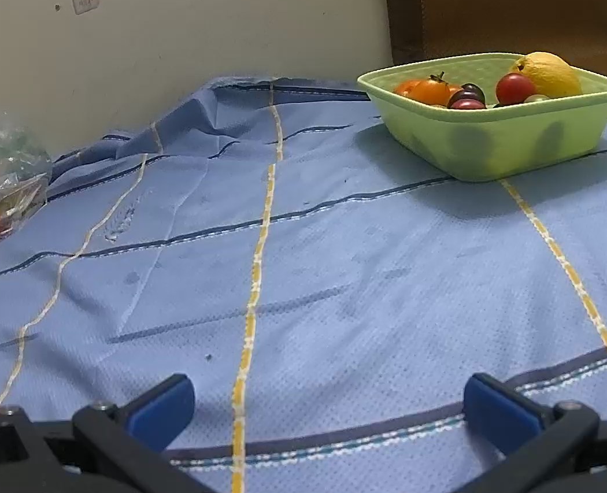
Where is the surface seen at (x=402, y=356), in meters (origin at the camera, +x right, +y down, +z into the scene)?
(0.038, 0.042, 0.158)

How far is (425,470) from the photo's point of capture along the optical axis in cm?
11.9

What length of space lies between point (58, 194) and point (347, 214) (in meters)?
0.375

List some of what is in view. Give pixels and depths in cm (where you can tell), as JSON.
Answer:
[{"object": "light green basket", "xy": [544, 144], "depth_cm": 23.5}, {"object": "yellow lemon", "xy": [550, 75], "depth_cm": 25.5}, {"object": "dark plum", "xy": [467, 95]}, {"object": "orange fruit", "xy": [432, 92], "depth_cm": 29.2}, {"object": "cloth", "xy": [325, 257], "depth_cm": 22.3}]

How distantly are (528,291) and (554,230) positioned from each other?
0.052 m

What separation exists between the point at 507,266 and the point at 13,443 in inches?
7.88

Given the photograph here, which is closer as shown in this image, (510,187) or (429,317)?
(429,317)

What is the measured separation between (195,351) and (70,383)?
0.071 metres

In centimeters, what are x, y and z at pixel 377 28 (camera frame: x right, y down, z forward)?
(8.2, -25.9, 45.6)

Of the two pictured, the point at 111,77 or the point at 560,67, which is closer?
the point at 560,67

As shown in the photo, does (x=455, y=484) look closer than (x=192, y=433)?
Yes

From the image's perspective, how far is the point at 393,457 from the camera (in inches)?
4.95

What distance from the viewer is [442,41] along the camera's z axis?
0.448m

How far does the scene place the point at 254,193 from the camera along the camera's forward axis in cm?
30.5

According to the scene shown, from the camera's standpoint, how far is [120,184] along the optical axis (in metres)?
0.404

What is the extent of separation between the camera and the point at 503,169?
0.243 metres

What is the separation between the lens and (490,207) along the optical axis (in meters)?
0.227

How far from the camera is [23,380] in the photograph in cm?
19.3
